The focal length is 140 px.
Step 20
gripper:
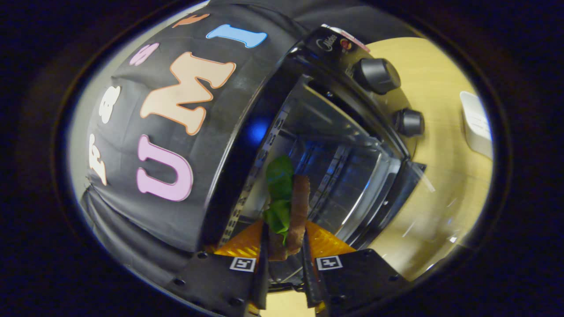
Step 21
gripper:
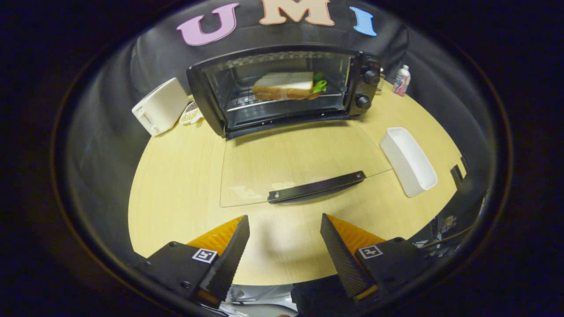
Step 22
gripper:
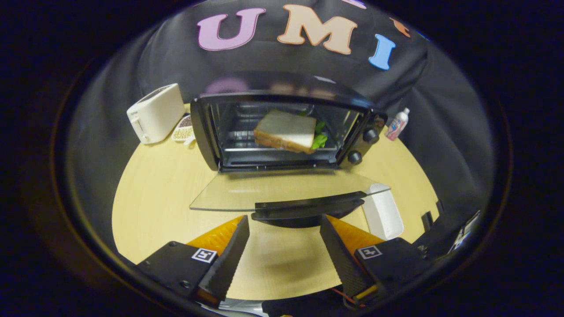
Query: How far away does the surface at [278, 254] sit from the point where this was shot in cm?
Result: 21.1 centimetres
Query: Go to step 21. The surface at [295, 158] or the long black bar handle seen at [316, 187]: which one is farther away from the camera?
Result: The surface at [295, 158]
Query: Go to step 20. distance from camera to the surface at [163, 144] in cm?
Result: 40.7 centimetres
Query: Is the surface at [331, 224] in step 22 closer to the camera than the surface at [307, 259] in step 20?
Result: Nope
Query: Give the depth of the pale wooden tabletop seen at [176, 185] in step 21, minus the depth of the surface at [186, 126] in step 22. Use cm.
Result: -11.5 centimetres
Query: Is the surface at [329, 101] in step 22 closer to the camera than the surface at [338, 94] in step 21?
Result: Yep
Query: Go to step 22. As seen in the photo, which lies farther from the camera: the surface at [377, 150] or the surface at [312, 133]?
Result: The surface at [377, 150]
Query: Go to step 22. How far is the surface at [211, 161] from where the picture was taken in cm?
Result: 25.3 centimetres
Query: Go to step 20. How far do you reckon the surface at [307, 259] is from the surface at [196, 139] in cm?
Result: 55.3 centimetres
